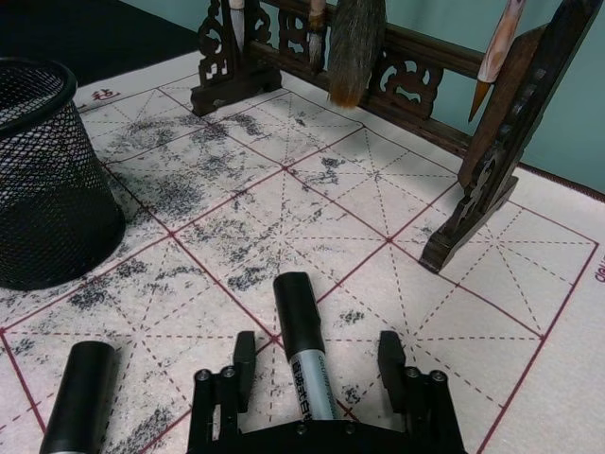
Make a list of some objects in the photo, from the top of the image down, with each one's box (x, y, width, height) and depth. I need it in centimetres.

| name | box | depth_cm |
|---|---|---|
| dark wooden brush rack | [192, 0, 410, 272] | 24.0 |
| calligraphy brush | [328, 0, 59, 108] | 21.3 |
| calligraphy brush | [468, 0, 58, 122] | 17.6 |
| calligraphy brush | [308, 0, 18, 73] | 27.0 |
| white calligraphy practice mat | [0, 54, 605, 400] | 26.9 |
| black mesh pen holder | [0, 58, 125, 232] | 19.7 |
| black marker pen | [273, 272, 64, 148] | 18.5 |
| black marker pen | [40, 341, 74, 113] | 15.0 |

